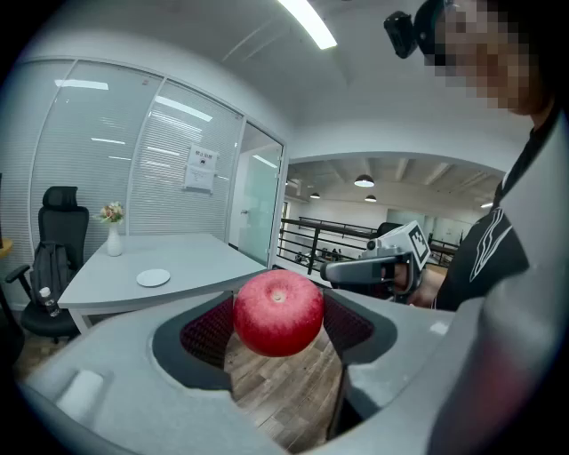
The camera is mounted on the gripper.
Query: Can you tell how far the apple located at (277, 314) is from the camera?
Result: The apple located at (277, 314) sits about 0.07 m away.
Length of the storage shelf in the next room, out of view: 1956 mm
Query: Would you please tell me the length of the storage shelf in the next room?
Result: The storage shelf in the next room is 1956 mm long.
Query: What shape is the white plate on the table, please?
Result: The white plate is round.
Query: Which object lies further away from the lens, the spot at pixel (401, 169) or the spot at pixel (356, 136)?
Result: the spot at pixel (401, 169)
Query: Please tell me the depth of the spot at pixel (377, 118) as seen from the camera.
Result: Somewhere near 1.44 m.
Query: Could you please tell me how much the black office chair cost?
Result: I'm sorry, but the photo can't show what the chair cost.
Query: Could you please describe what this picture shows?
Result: A gripper holds a red apple in an office-like room, with a table bearing a plate and a vase of flowers, a black chair, and a person on the right holding a device.
